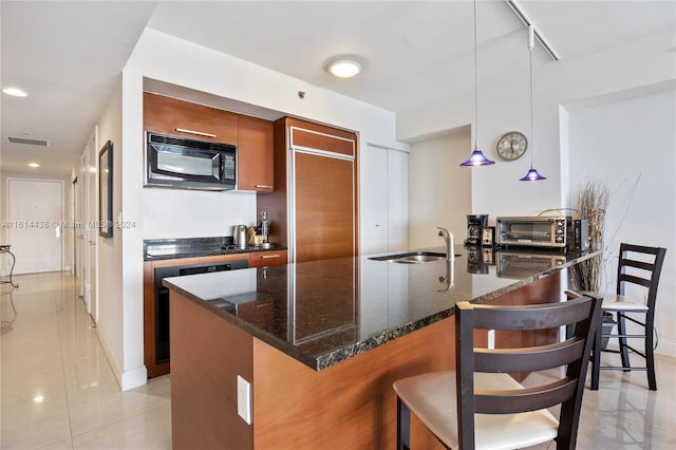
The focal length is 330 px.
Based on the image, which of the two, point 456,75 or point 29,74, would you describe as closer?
point 29,74

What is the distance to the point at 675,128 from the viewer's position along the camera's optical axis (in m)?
2.71

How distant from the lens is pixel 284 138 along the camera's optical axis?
10.7 ft

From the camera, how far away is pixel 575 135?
10.5 ft

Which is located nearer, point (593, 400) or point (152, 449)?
point (152, 449)

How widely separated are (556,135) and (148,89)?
3.51 meters

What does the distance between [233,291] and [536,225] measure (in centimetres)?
270

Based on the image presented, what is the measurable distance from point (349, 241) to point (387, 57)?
75.2 inches

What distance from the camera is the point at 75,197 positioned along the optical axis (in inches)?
235

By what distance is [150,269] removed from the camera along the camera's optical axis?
7.89ft

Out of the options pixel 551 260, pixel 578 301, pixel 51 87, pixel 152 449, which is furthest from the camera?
pixel 51 87

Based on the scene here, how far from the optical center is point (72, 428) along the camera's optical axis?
1.86m

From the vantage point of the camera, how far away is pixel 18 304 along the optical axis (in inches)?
175

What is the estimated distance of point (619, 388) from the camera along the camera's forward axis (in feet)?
7.37

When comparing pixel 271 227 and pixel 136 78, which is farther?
pixel 271 227

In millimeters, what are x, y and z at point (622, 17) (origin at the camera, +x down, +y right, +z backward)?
(-1454, 1995, -2338)

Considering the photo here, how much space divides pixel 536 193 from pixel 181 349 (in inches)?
127

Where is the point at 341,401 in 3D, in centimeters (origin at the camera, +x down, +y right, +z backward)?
(56, 1, -106)

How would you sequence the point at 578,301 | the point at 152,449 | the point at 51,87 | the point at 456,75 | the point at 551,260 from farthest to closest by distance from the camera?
the point at 456,75 → the point at 51,87 → the point at 551,260 → the point at 152,449 → the point at 578,301

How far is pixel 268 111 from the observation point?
3121 millimetres

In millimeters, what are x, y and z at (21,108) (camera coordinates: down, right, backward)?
(-1054, -2857, -3014)

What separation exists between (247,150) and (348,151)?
45.6 inches

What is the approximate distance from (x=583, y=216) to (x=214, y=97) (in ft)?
11.0
